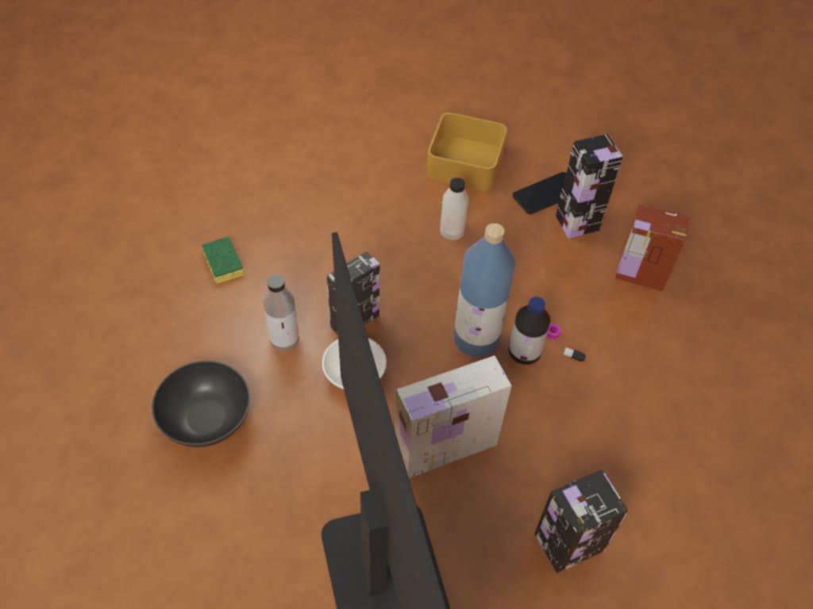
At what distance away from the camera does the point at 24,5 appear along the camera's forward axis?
2206 mm

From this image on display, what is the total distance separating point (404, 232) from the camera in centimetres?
178.4

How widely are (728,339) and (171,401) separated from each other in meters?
1.050

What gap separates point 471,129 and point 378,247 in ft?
1.258

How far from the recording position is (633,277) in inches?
67.26

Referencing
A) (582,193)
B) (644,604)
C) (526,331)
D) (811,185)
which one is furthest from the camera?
(811,185)

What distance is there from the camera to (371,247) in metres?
1.758

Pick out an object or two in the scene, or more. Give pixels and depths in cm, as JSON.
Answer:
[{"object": "plug", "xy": [575, 354], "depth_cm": 159.9}, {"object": "box", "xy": [588, 185], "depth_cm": 166.5}]

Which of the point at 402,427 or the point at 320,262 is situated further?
the point at 320,262

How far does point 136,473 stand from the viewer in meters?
1.446

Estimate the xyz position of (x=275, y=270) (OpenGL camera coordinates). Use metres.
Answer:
(-0.262, 0.068, -1.714)

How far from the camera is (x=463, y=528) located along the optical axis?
1.405 metres

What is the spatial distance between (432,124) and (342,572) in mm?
1071

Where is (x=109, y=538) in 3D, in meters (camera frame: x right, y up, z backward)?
(-0.480, -0.379, -1.377)

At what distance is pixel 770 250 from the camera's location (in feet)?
5.859

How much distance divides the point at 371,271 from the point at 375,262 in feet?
0.059

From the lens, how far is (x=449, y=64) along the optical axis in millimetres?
2116

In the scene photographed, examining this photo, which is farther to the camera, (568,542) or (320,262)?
(320,262)
